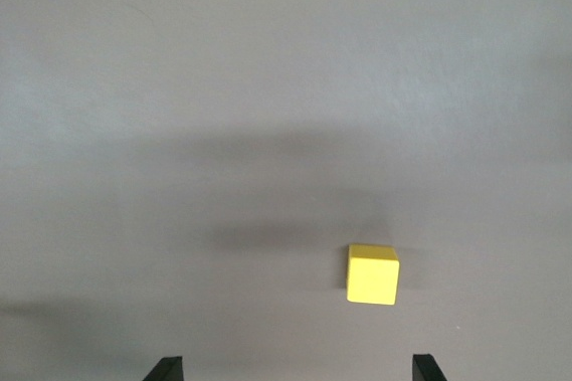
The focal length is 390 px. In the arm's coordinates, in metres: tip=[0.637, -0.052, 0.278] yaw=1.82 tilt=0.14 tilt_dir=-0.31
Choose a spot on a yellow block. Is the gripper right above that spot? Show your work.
Yellow block: at (373, 273)
Where the gripper would land: (331, 214)
Gap right in the picture: about 0.046 m
Gap up in the picture: about -0.052 m
Picture right, in the arm's axes = (cos(yaw), sin(yaw)) = (cos(1.82), sin(1.82)) = (-0.247, 0.969)
Picture up, in the arm's axes = (-sin(yaw), cos(yaw)) = (-0.969, -0.247)
Move = gap right * picture right + gap up * picture up = 0.046 * (-0.247, 0.969) + (-0.052) * (-0.969, -0.247) = (0.039, 0.057) m
Goal = tip + move = (0.637, -0.052) + (0.039, 0.057) = (0.676, 0.005) m
Distance to move = sqrt(0.039^2 + 0.057^2) = 0.069 m
Lined up (within 0.02 m)? 0.069 >= 0.02, so no
